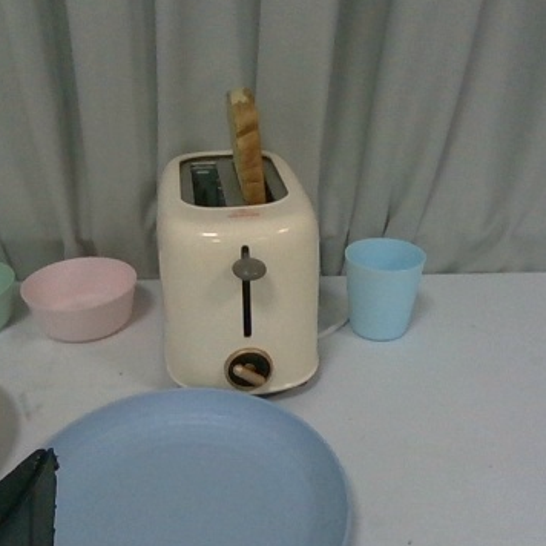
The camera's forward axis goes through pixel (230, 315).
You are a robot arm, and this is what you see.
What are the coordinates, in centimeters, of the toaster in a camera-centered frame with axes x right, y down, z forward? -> (0.6, -3.8, 44.4)
